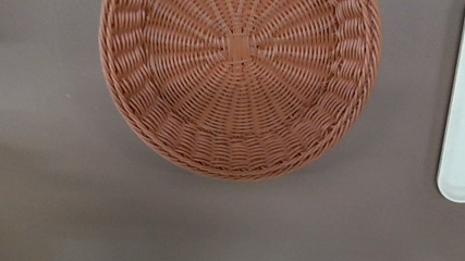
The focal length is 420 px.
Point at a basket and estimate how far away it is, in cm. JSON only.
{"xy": [240, 33], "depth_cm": 47.8}
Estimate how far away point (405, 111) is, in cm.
51.3
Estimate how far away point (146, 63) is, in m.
0.49
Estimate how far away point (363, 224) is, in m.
0.57
